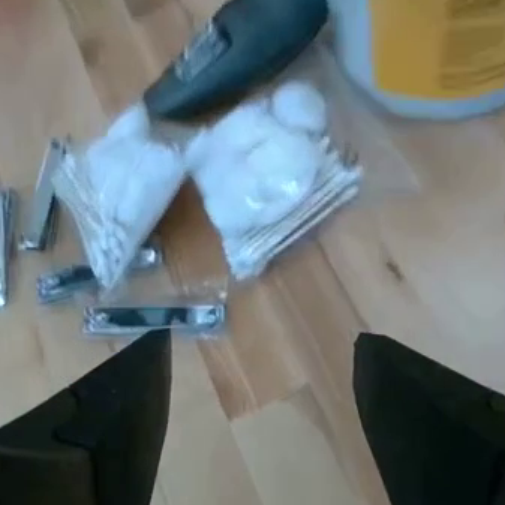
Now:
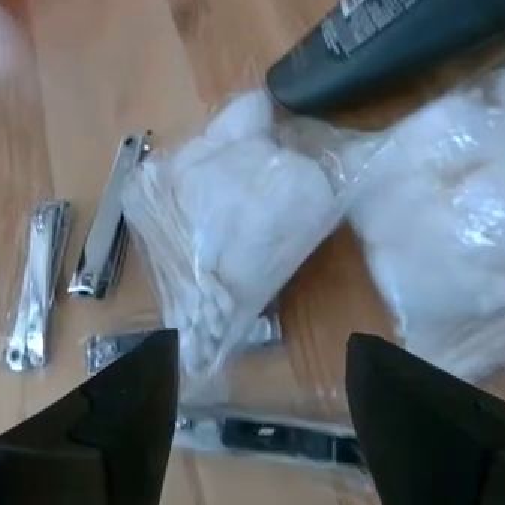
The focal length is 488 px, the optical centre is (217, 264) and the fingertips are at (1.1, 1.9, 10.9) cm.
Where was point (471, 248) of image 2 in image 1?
[256, 190]
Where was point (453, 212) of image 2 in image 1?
[247, 171]
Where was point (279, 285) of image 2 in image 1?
[153, 222]
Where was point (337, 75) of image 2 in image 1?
[183, 95]
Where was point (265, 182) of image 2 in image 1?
[141, 161]
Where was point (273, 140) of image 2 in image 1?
[147, 135]
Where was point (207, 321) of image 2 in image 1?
[112, 248]
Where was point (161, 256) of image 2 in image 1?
[80, 213]
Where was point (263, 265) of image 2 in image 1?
[142, 210]
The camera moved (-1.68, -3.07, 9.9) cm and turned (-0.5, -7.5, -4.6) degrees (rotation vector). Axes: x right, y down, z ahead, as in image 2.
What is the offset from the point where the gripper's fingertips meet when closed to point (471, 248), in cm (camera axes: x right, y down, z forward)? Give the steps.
In image 1: (256, 190)
Lens distortion: small
With the camera's turn undone = (256, 190) rotated by (0.5, 7.5, 4.6) degrees = (328, 190)
Disparity in x = 328 - 471 = -143 px
Pixels from centre = 328 - 217 = 111 px
Depth = (focal length × move right - pixels from centre × move ahead) / disparity = (488 × (-1.68) - 111 × 9.9) / (-143) = (-819.84 - 1098.9) / (-143) = -1918.74 / (-143) = 13.4 cm
Right of the camera = (x - centre x) × depth / focal length = (471 - 217) × 13.4 / 488 = 7.0 cm
Down from the camera = (y - centre y) × depth / focal length = (248 - 264) × 13.4 / 488 = -0.4 cm
Offset = (right, down, depth) - fingertips = (7.0, -0.4, 13.4) - (1.1, 1.9, 10.9) = (5.9, -2.3, 2.5) cm
Would the fingertips close on that exact spot? no
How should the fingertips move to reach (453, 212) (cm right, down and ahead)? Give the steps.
In image 1: (247, 171)
Lens distortion: small
With the camera's turn undone = (247, 171) rotated by (0.5, 7.5, 4.6) degrees = (320, 170)
Disparity in x = 320 - 453 = -133 px
Pixels from centre = 320 - 217 = 103 px
Depth = (focal length × move right - pixels from centre × move ahead) / disparity = (488 × (-1.68) - 103 × 9.9) / (-133) = (-819.84 - 1019.7) / (-133) = -1839.54 / (-133) = 13.8 cm
Right of the camera = (x - centre x) × depth / focal length = (453 - 217) × 13.8 / 488 = 6.7 cm
Down from the camera = (y - centre y) × depth / focal length = (212 - 264) × 13.8 / 488 = -1.5 cm
Offset = (right, down, depth) - fingertips = (6.7, -1.5, 13.8) - (1.1, 1.9, 10.9) = (5.6, -3.4, 2.9) cm
Would the fingertips close on that exact spot? no
